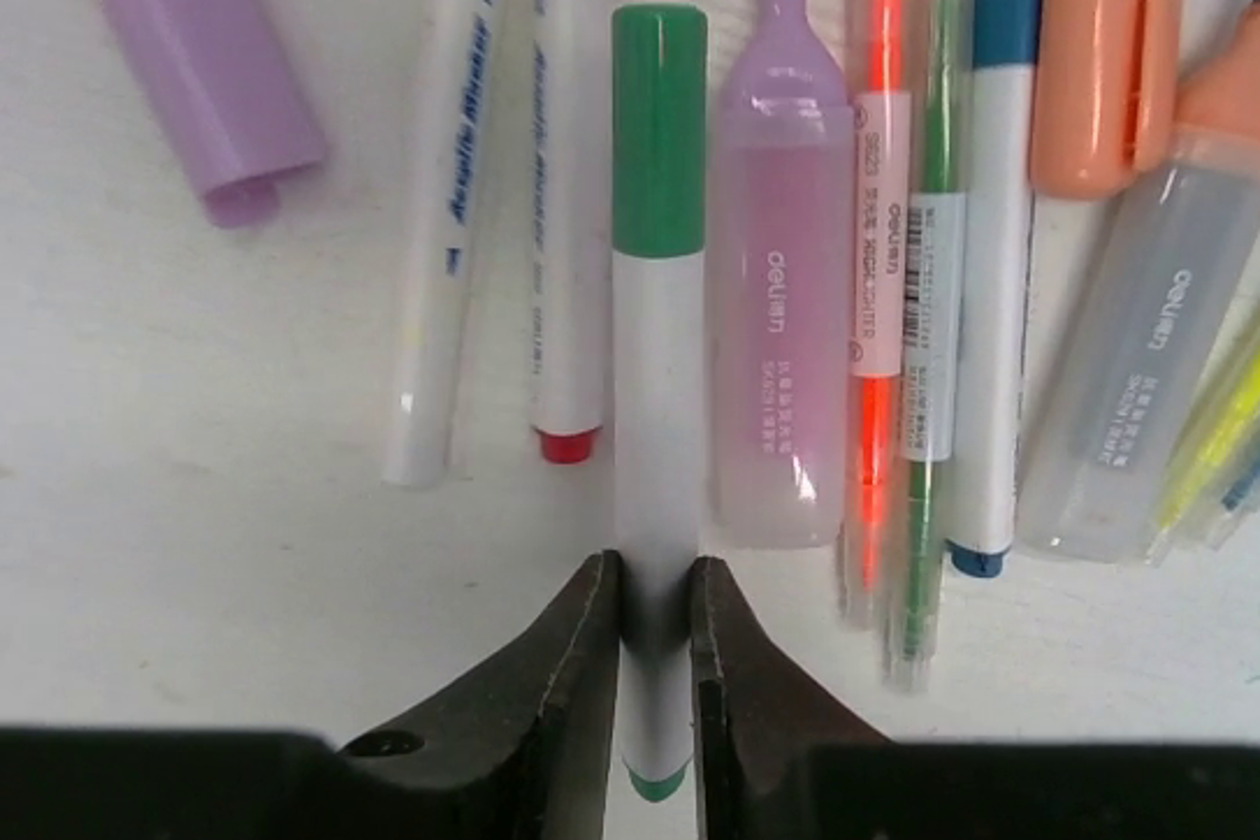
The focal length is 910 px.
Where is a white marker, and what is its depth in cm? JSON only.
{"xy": [460, 31], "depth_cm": 14.9}
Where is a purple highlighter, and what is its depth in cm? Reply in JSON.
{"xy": [785, 119], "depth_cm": 15.0}
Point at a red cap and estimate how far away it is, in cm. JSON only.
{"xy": [560, 449], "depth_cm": 17.1}
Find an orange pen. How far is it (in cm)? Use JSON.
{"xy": [885, 105], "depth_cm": 15.1}
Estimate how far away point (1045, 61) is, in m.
0.143
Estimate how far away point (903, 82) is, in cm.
15.1
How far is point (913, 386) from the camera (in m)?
0.168
